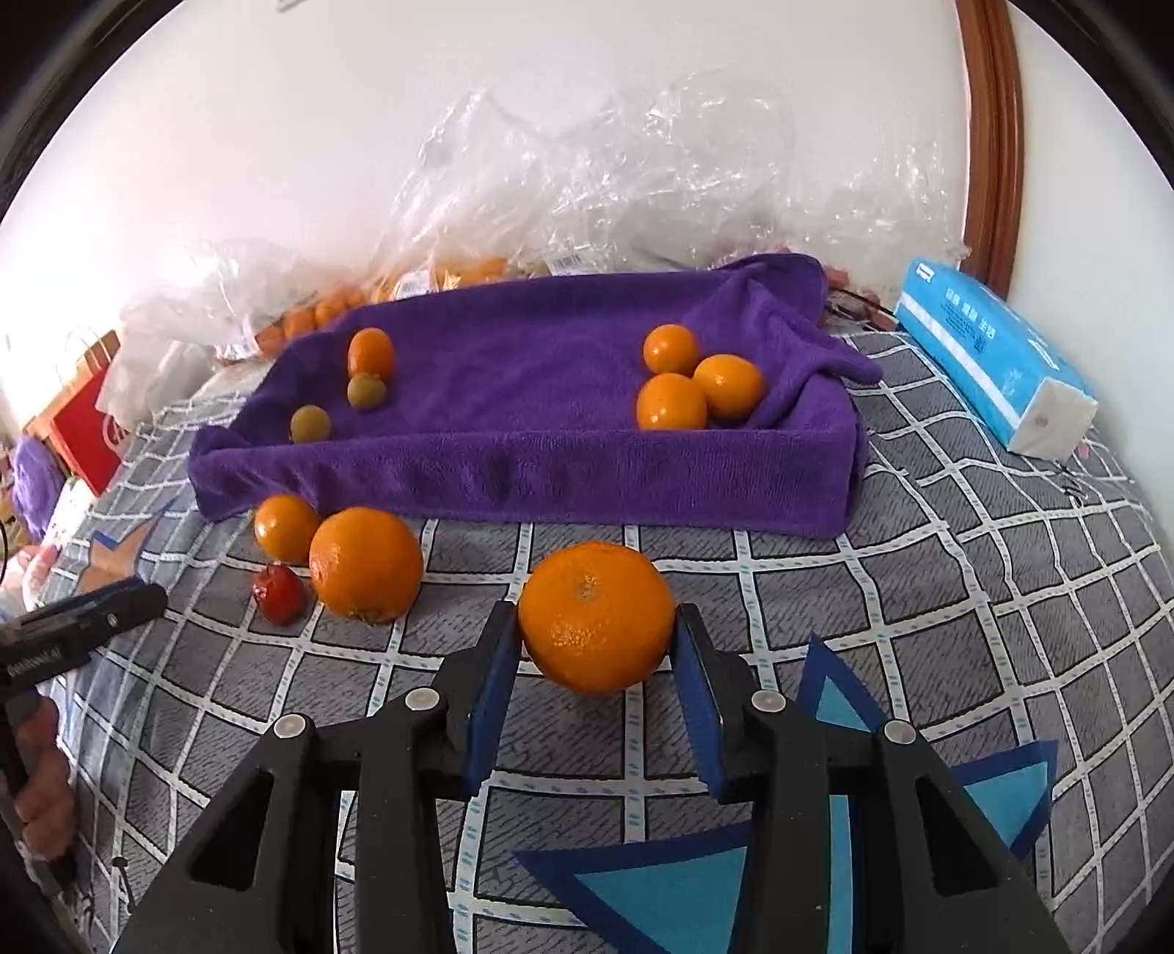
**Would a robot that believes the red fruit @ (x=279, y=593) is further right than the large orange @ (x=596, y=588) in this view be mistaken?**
yes

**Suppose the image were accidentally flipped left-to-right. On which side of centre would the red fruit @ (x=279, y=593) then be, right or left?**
right

